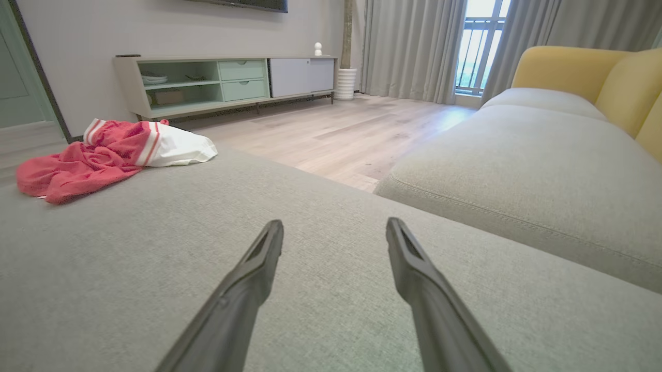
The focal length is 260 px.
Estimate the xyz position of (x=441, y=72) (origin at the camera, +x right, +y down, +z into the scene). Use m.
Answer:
(1.392, -1.687, 3.166)

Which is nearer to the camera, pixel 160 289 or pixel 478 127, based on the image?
pixel 160 289

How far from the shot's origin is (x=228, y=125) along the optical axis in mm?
2079

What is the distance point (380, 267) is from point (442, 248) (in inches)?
2.80

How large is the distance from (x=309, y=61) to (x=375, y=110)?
34.03 inches

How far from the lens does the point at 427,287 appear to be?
7.4cm

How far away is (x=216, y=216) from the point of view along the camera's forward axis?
10.65 inches

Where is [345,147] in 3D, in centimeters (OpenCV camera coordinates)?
(9.2, -39.1, 168.9)

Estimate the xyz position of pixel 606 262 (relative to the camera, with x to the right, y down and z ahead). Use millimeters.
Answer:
(363, 74, 318)

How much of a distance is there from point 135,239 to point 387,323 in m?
0.238

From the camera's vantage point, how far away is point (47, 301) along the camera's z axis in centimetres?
17.8

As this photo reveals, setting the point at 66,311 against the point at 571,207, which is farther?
the point at 571,207

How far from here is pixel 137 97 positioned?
5.457 ft

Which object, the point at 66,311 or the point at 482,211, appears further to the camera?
the point at 482,211

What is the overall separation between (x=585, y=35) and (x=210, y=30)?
3.443m

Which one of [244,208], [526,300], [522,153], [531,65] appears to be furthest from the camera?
[531,65]

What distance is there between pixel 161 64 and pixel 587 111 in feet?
8.565

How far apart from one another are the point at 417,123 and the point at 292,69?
127.5cm

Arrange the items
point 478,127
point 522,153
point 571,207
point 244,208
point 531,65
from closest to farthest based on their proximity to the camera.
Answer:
1. point 244,208
2. point 571,207
3. point 522,153
4. point 478,127
5. point 531,65

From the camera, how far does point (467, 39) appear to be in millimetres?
2997

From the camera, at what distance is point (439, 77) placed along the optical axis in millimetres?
3201

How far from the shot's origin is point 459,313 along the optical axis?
2.64 inches

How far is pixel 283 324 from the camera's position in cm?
16.3
